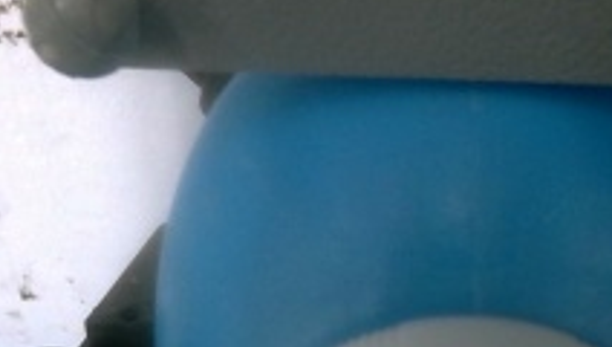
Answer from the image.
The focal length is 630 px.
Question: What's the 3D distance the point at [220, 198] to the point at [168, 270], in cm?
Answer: 1.4 cm

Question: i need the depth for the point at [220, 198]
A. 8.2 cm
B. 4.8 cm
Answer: A. 8.2 cm

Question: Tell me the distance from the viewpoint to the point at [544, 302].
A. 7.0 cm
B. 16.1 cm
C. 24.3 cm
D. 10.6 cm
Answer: A. 7.0 cm

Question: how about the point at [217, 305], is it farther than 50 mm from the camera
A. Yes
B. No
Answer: A. Yes

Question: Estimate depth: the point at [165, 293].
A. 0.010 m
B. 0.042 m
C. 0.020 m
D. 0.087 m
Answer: D. 0.087 m

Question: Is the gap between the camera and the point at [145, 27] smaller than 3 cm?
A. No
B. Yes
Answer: A. No

